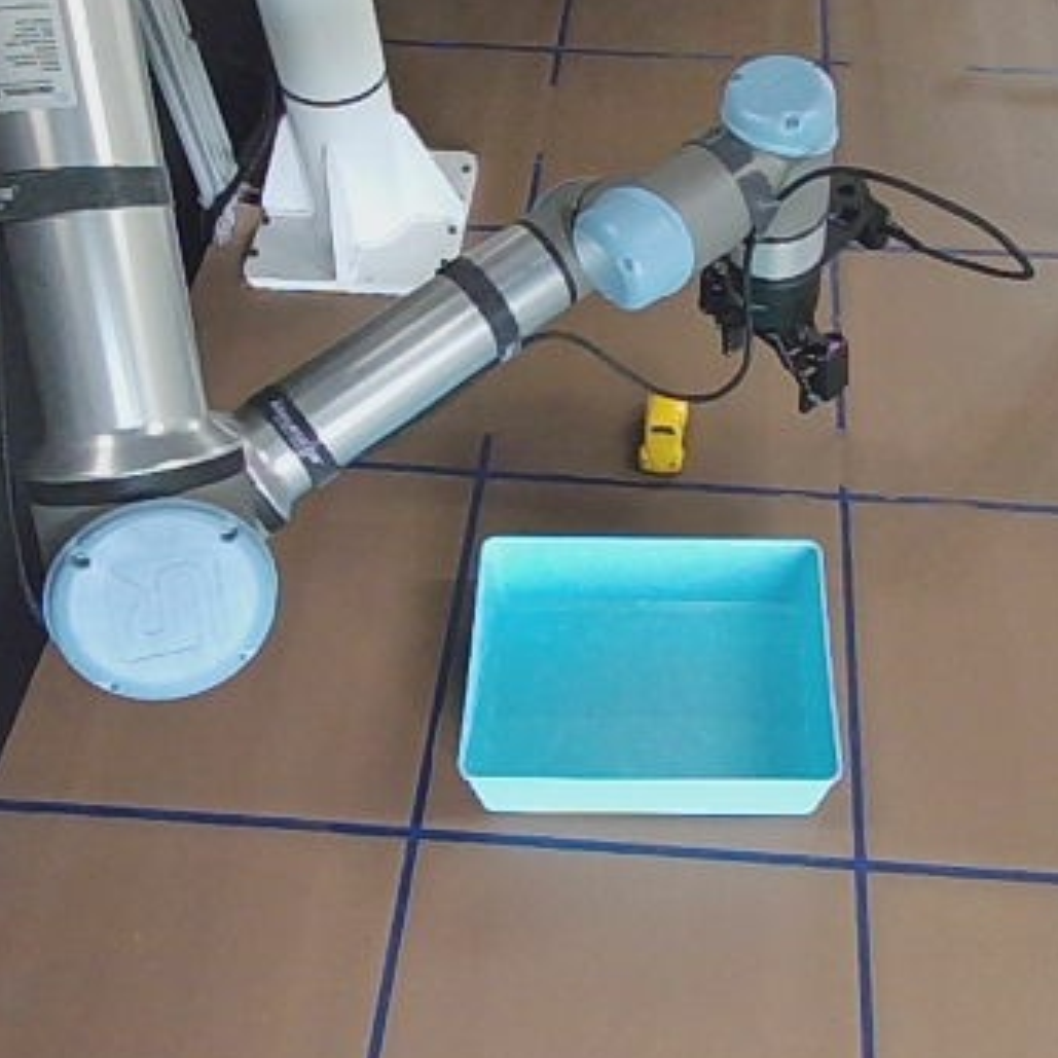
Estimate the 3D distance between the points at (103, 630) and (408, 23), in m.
1.425
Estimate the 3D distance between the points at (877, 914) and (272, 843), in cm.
53.6
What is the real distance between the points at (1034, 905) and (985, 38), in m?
1.315
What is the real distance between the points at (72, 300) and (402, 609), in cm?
60.7
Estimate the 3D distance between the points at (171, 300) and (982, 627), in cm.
83.6
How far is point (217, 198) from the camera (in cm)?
143.7
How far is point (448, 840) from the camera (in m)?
1.021
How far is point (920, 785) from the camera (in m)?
1.052
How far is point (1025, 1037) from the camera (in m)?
0.927
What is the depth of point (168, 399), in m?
0.614
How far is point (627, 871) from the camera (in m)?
1.003
